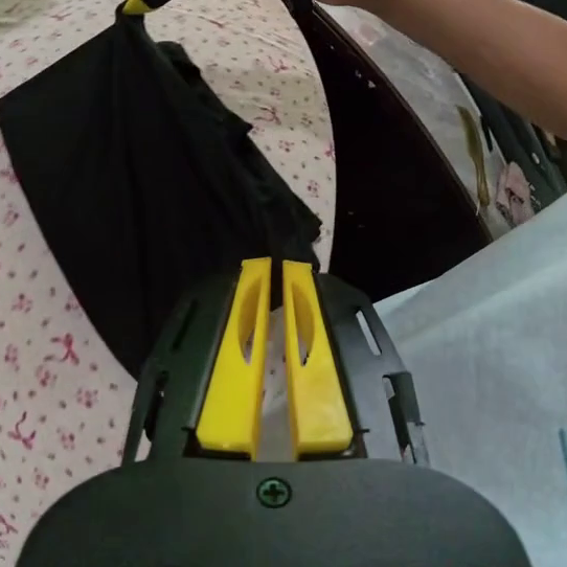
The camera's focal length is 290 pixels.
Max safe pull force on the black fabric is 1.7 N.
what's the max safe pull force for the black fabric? 1.7 N
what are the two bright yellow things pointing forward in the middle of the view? They're the gripper's finger tips.
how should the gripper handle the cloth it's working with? Pinch it gently near an edge and move slowly so it doesn't bunch up or slip.
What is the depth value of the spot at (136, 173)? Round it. around 23 centimetres
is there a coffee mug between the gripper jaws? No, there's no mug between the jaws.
